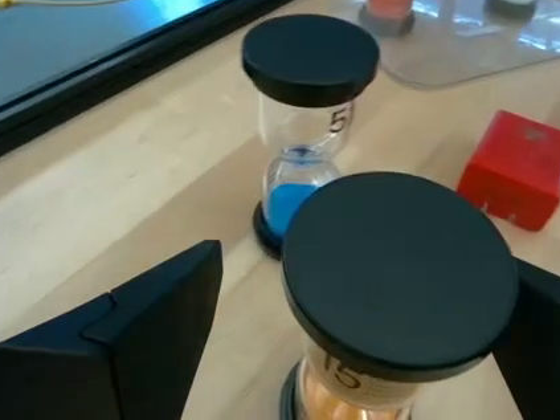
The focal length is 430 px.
(1) Please work out how wide the dark round cap located at x=400, y=266 is. (in mm) A rough figure will do. Tell me briefly.
Solution: Roughly 44 mm.
(2) the depth at the blue-sand hourglass located at x=309, y=53 (mm)? A rough figure will do. Tell me briefly.
Solution: Around 140 mm.
(3) camera to the red block located at x=513, y=182 distance pls
(in mm) A rough figure will do. Tell me briefly.
Solution: Roughly 208 mm from the viewpoint.
